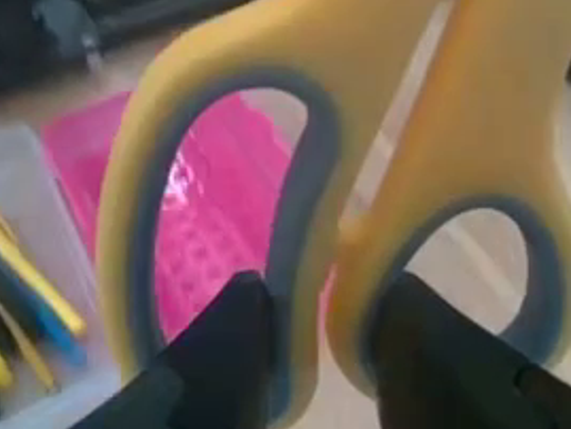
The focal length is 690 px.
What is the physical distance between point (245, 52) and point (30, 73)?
49.6cm

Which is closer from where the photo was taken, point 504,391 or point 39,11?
point 504,391

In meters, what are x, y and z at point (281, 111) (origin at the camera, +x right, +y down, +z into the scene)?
(-0.004, -0.075, 0.492)

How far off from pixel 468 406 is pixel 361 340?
0.033m

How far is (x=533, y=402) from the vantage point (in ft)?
0.217

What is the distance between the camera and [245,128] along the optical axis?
0.475 metres

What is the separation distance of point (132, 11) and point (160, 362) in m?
0.541

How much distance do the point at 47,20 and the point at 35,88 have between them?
0.055 metres

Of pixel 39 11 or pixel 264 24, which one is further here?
pixel 39 11

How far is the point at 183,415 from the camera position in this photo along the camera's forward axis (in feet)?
0.205

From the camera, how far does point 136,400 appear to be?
65 millimetres

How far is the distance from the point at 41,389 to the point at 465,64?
32.7 centimetres

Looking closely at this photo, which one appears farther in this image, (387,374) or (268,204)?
(268,204)

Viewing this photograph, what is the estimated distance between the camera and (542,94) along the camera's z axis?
91 millimetres

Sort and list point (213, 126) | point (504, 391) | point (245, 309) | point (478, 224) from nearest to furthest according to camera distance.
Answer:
point (504, 391), point (245, 309), point (478, 224), point (213, 126)

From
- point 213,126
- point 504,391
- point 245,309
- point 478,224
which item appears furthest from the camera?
point 213,126

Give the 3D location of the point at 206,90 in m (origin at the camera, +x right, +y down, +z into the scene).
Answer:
(-0.009, -0.015, 0.079)

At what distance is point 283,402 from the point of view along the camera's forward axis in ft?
0.326

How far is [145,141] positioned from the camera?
85 mm

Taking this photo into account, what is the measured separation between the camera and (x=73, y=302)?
38.6cm

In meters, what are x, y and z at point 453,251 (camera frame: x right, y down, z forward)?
(0.097, 0.021, 0.402)

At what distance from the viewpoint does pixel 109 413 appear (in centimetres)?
6.3
